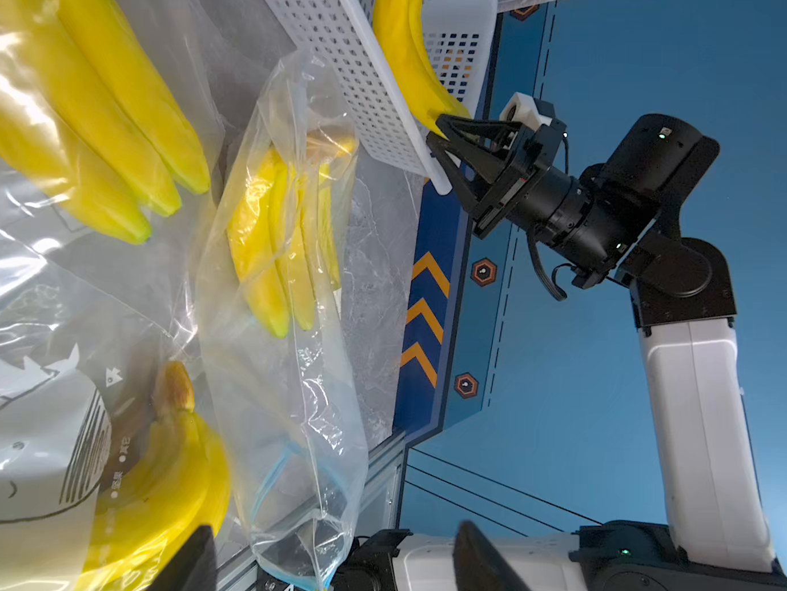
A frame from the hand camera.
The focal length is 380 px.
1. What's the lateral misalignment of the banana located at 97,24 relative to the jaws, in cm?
12.2 cm left
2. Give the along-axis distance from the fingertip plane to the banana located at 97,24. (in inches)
6.9 in
